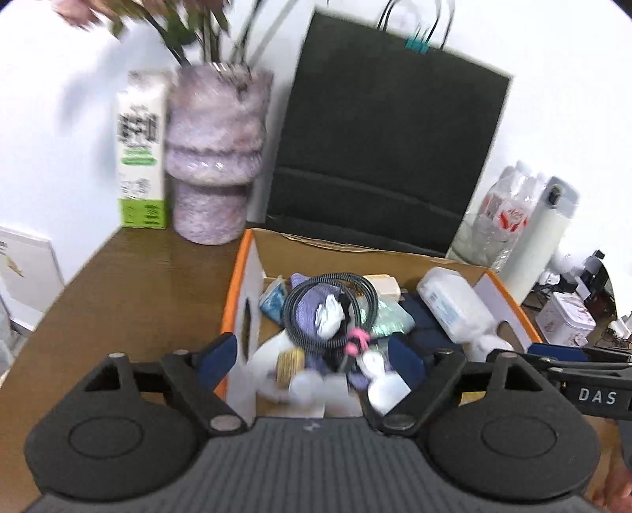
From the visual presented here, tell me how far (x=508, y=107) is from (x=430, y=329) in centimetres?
38.4

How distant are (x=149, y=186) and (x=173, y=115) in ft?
0.37

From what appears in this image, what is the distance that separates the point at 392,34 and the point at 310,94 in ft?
0.40

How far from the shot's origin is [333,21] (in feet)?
0.79

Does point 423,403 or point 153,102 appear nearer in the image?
point 423,403

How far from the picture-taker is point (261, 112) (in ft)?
1.03

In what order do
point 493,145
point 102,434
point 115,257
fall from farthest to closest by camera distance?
point 493,145
point 115,257
point 102,434

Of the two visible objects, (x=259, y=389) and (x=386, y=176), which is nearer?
(x=259, y=389)

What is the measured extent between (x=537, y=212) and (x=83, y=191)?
80.6 cm

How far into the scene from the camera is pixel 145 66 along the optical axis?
0.33m

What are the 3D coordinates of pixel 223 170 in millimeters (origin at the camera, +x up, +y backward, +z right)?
(109, -323, -106)

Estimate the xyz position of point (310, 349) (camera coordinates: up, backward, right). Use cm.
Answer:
(-7.6, -25.5, -0.3)

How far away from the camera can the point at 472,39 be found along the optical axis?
0.987ft

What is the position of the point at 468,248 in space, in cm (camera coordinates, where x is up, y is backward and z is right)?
(2.3, -41.3, 23.8)

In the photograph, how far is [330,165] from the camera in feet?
1.09

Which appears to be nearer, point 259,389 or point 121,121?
point 259,389

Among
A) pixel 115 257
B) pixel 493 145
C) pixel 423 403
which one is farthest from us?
pixel 493 145

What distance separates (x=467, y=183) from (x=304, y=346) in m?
0.28

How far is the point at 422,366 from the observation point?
104mm

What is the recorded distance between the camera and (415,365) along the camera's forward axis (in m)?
0.11

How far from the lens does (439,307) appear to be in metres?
0.30

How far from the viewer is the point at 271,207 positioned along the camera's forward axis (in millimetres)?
361

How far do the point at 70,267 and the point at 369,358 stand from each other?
29.01 inches
